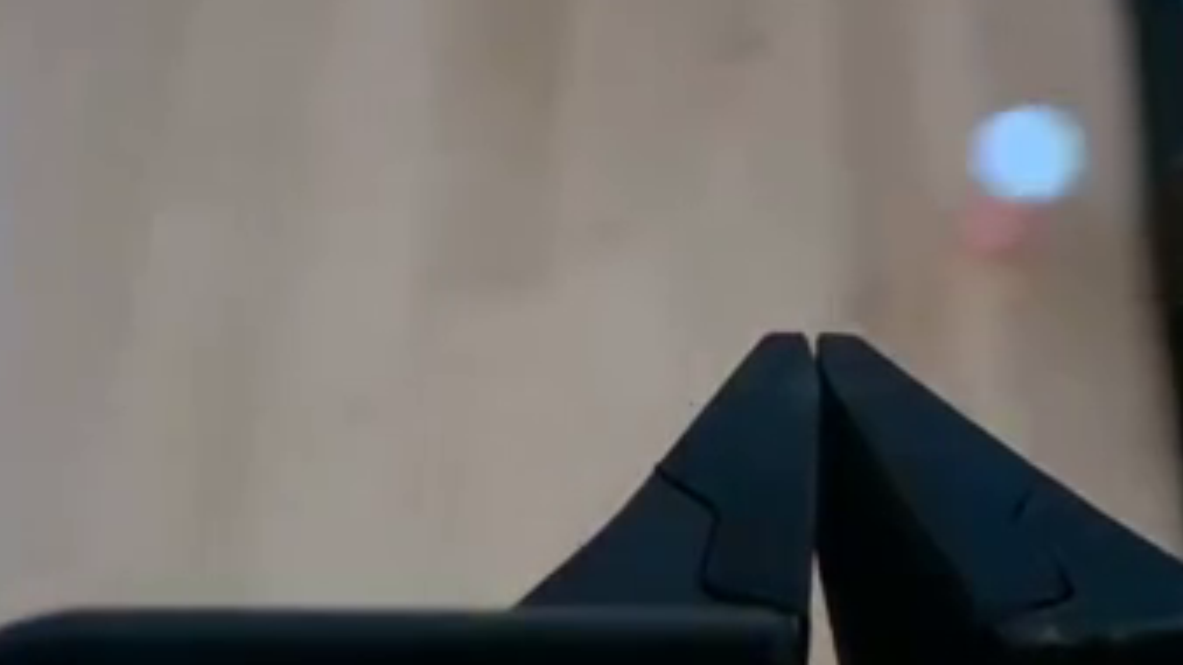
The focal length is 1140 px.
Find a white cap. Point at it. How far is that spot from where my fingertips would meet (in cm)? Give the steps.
Where the fingertips would meet: at (808, 404), depth ~ 11.0 cm
White cap: at (1030, 148), depth ~ 30.9 cm
Ahead = object depth - fingertip depth = 30.9 - 11.0 = 19.9 cm
Right of the fingertips ~ 7.9 cm
Down from the fingertips ~ -3.5 cm
Distance = sqrt(ahead**2 + right**2 + down**2) = sqrt(19.9**2 + 7.9**2 + (-3.5)**2) = 21.7 cm
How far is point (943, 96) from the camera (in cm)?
38.4
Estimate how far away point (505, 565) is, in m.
0.338
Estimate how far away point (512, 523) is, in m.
0.343
